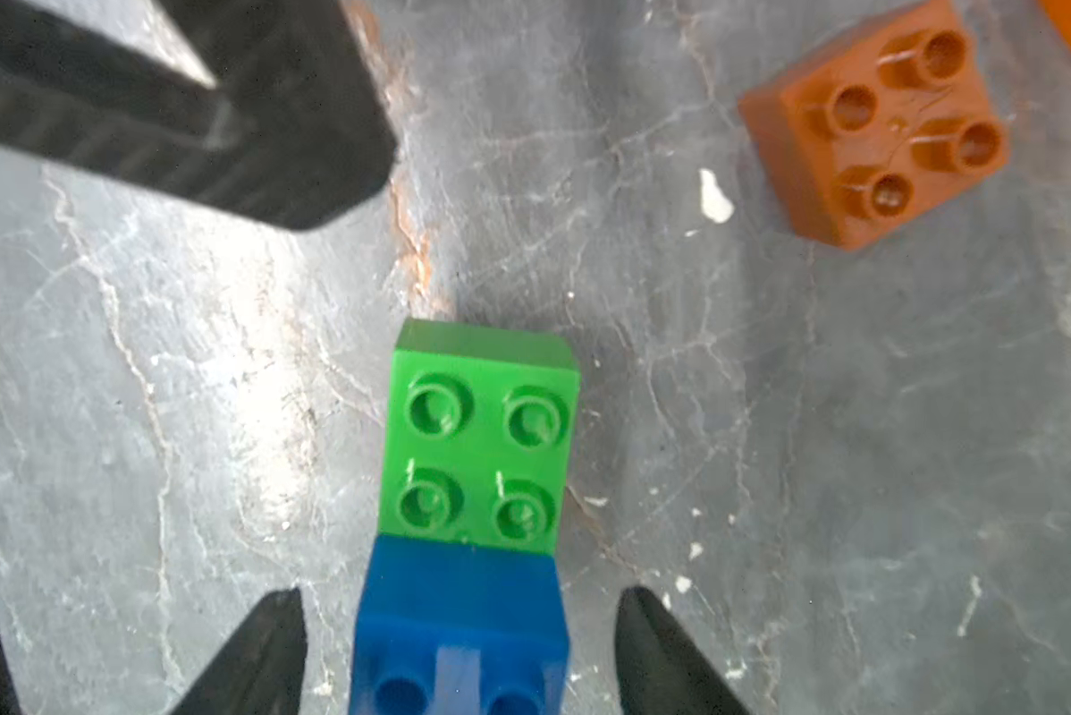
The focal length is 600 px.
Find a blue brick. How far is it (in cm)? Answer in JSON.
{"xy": [464, 626], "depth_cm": 8.7}
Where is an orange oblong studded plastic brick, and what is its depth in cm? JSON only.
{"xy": [875, 127], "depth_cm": 10.8}
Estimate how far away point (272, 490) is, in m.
0.147
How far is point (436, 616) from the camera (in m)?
0.088
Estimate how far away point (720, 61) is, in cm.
12.5
